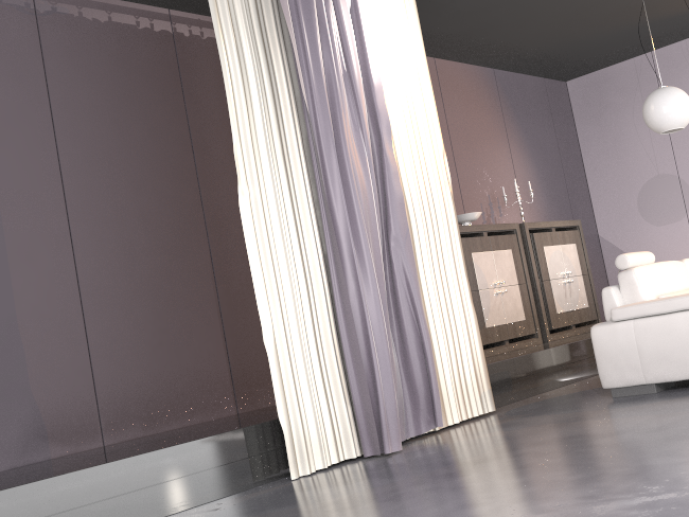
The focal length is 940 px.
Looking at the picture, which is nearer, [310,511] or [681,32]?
[310,511]

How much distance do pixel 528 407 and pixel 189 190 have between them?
2.59 metres

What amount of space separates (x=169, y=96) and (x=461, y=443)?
2.92 meters

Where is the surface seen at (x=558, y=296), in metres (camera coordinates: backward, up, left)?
(-8.46, -0.34, -1.93)

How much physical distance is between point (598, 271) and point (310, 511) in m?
7.00

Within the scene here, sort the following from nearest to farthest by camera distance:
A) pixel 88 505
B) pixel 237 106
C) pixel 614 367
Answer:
pixel 88 505 → pixel 237 106 → pixel 614 367

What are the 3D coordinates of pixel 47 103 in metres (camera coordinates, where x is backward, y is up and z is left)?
(-5.40, 0.89, 1.71)

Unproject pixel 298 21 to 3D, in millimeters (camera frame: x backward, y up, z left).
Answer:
(-5171, 1306, 254)

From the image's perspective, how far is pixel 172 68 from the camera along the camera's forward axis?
615 cm

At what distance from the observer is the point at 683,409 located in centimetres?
460

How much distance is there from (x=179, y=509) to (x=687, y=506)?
2458 millimetres

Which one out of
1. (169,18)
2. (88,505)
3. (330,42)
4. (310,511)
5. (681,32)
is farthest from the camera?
(681,32)

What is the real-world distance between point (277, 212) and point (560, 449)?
189 centimetres

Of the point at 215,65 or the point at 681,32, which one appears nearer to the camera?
the point at 215,65

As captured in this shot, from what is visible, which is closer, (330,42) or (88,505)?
(88,505)

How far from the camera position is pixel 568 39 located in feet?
28.5

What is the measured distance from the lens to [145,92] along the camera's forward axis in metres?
5.95

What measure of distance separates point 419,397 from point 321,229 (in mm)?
1117

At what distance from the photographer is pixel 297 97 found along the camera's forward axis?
5.26 metres

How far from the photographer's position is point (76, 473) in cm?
398

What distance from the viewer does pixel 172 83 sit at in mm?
6122

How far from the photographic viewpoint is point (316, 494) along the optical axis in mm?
4095

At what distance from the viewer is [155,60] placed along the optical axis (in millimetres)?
6054
